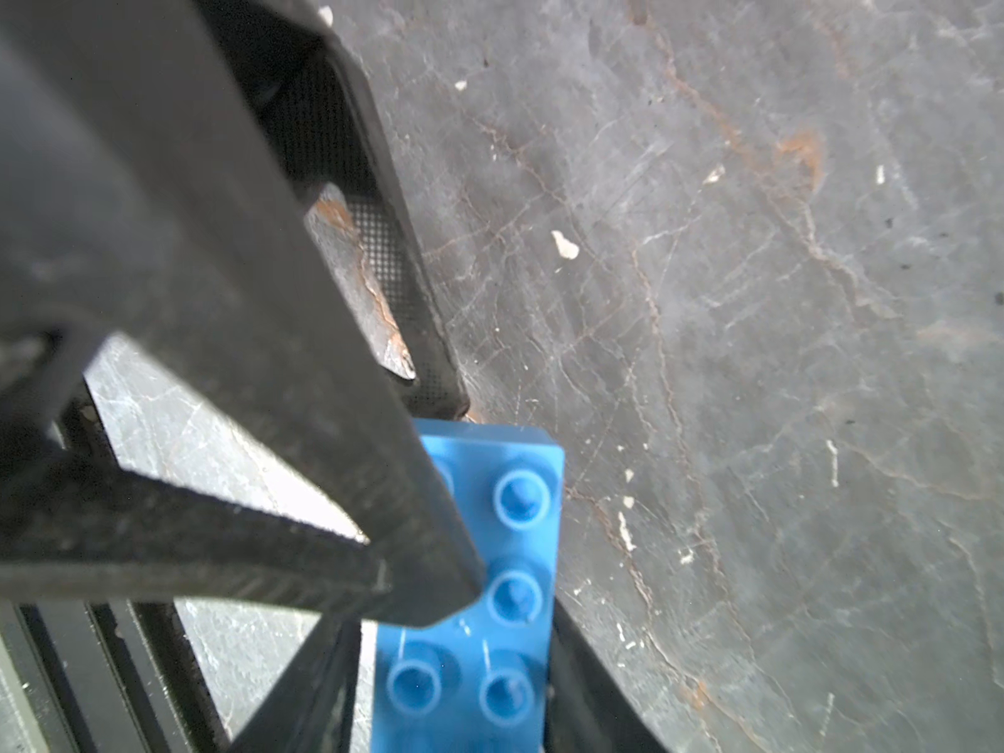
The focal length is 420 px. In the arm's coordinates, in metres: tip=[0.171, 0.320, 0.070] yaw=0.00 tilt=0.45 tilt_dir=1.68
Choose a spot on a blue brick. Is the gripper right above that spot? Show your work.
Blue brick: at (460, 676)
Going straight down, the gripper lands at: (444, 616)
Gap right in the image ≈ 0.004 m
Gap up in the image ≈ 0.000 m
Image right, in the arm's axes = (cos(yaw), sin(yaw)) = (cos(0.00), sin(0.00)) = (1.000, 0.000)
Image up, in the arm's axes = (-sin(yaw), cos(yaw)) = (0.000, 1.000)
Move = gap right × image right + gap up × image up = 0.004 × (1.000, 0.000) + 0.000 × (0.000, 1.000) = (0.004, 0.000) m
New position = tip + move = (0.171, 0.320) + (0.004, 0.000) = (0.175, 0.320) m
Distance to move = √(0.004² + 0.000²) = 0.004 m
Lined up (within 0.02 m)? 0.004 < 0.02, so yes
